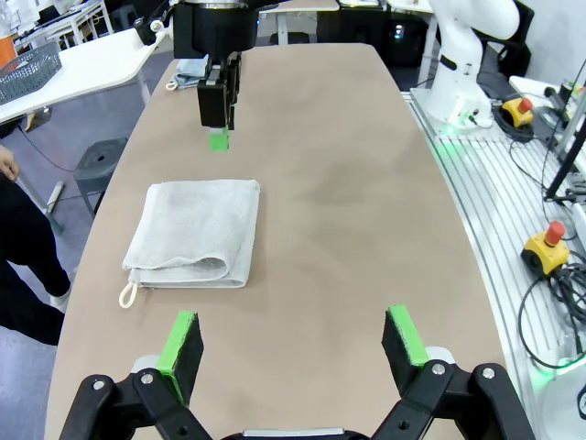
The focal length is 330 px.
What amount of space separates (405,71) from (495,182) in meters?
2.011

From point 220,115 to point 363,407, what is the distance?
35.2 cm

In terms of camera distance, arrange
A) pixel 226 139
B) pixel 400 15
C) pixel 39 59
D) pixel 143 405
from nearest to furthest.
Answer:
pixel 143 405
pixel 226 139
pixel 39 59
pixel 400 15

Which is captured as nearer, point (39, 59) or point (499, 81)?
point (39, 59)

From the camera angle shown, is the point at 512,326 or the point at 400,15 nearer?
the point at 512,326

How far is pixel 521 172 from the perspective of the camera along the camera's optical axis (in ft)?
2.391

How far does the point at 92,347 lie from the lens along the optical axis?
36.8cm

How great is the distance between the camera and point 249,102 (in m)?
0.684

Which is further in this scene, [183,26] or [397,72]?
[397,72]

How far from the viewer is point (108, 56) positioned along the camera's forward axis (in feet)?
3.310

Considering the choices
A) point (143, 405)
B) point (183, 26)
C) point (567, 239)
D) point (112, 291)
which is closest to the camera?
point (143, 405)

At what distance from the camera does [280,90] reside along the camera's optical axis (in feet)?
2.334

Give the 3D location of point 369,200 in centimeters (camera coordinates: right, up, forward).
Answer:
(11.8, 3.9, 49.9)

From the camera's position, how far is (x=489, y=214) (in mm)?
648

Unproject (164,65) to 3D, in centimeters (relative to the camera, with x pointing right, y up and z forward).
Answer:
(-123.1, 154.2, 278.8)

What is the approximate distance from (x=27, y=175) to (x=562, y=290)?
3.090 meters

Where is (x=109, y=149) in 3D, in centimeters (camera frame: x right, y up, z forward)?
(-86.0, 35.7, 137.6)

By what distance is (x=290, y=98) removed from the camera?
2.253 ft

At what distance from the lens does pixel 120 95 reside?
8.353 feet

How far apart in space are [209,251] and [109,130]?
7.568 feet

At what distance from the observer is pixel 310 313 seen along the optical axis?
39.4cm

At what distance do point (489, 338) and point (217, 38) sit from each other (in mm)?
468

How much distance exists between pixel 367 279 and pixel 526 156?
722 mm
